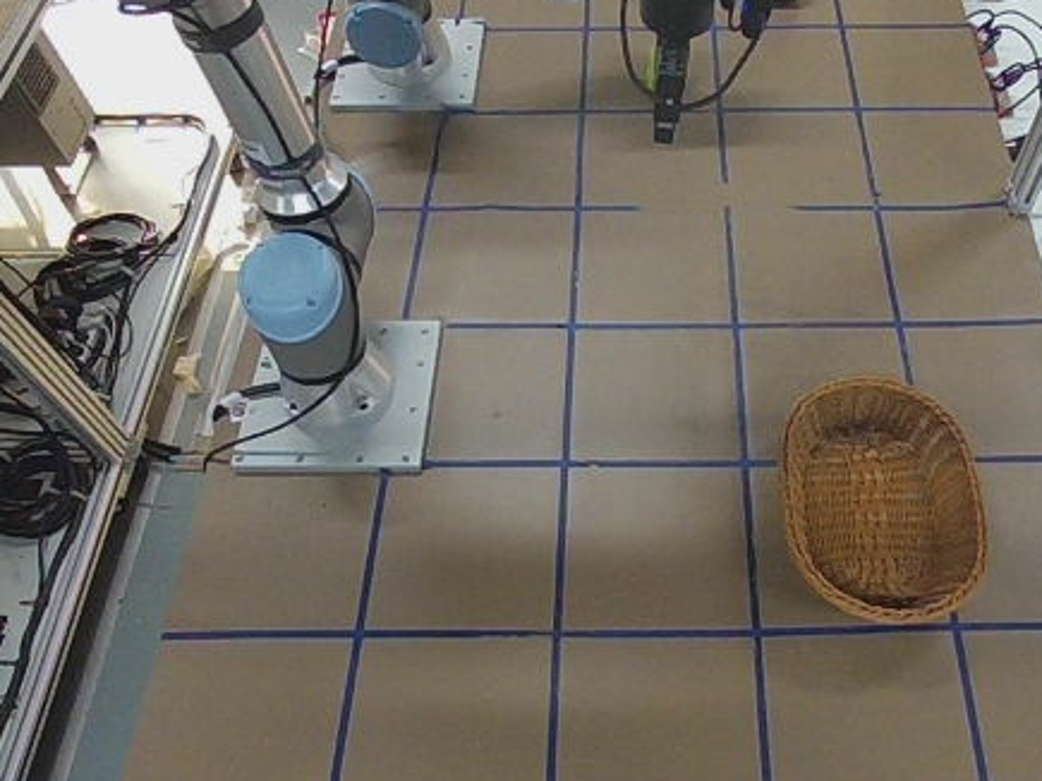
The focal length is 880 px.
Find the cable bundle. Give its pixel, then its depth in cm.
(34, 487), 198.8 cm
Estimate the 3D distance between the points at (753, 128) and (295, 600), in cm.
106.7
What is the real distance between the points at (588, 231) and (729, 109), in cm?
38.3
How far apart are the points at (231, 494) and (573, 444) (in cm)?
45.2
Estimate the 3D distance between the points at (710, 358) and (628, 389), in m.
0.129
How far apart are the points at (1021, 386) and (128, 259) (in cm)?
215.9
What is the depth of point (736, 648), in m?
1.053
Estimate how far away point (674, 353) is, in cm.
127.7
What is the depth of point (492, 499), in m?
1.159
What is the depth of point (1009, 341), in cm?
127.6
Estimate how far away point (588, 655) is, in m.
1.053
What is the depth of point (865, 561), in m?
1.088
